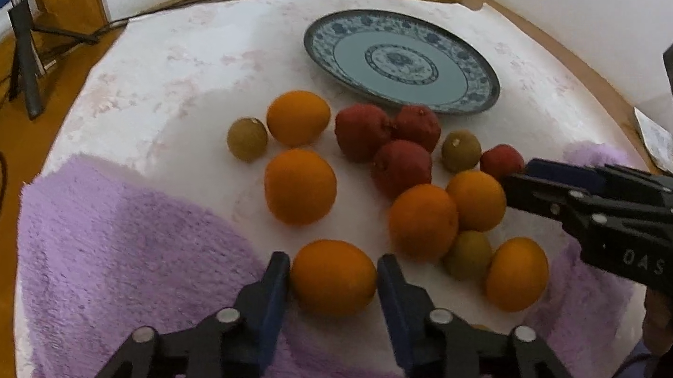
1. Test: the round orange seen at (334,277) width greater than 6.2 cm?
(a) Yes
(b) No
(b)
